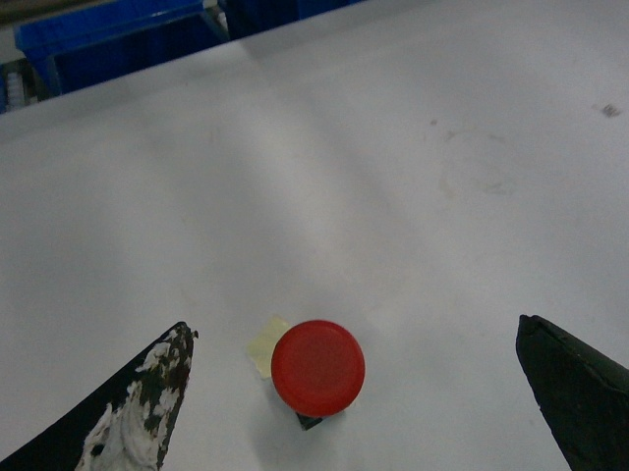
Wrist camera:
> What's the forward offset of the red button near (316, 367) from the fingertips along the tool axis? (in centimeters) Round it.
The red button near (316, 367) is 4 centimeters ahead.
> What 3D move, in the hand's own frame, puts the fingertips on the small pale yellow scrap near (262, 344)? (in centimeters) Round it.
Go 4 centimeters to the left, 10 centimeters down and 10 centimeters forward.
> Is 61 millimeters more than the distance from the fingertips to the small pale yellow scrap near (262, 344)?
nope
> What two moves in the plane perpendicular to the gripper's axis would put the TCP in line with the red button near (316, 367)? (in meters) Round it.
To center the red button near (316, 367) on the tool axis, the gripper moves 0.01 meters to the left and 0.05 meters down.
